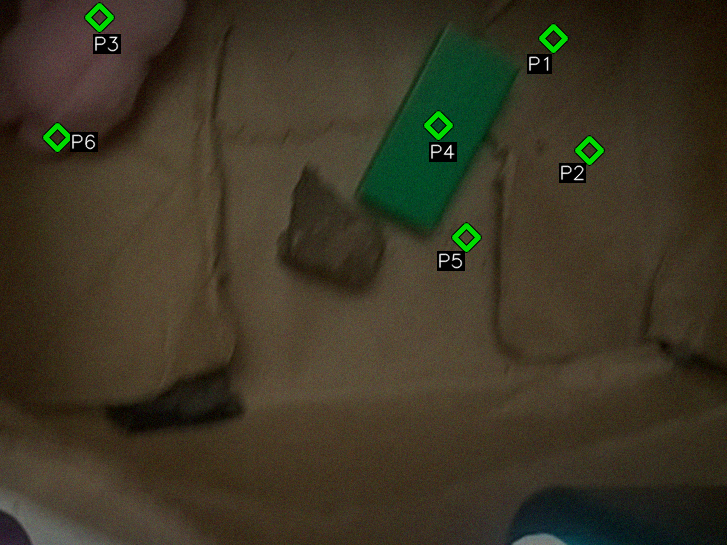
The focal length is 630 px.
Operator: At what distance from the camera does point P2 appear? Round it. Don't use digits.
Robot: Twenty-four centimetres.
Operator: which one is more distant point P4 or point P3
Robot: Point P4.
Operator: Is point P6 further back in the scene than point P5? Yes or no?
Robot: No.
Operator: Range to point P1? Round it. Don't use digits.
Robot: Twenty-three centimetres.
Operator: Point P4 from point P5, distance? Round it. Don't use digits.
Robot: Four centimetres.
